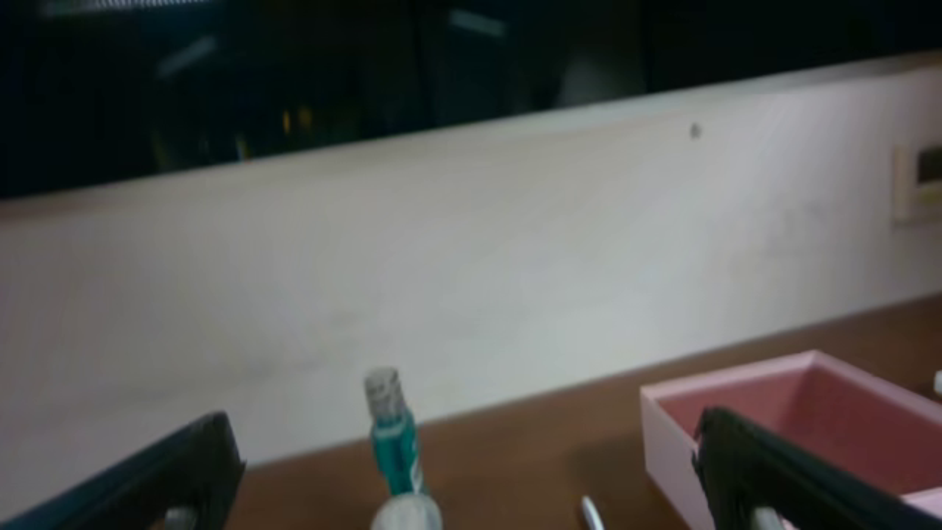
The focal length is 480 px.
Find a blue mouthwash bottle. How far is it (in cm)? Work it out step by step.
Position in the image: (393, 436)
Opposite edges: (370, 436), (415, 429)
Size in the image = sqrt((415 - 370)^2 + (436 - 429)^2) = 46 px
True size: about 3.7 cm
Distance = focal length * true size / size in the image = 480 * 3.7 / 46 = 38.6 cm
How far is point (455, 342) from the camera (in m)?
0.655
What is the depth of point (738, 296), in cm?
72.2
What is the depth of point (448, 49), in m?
0.584
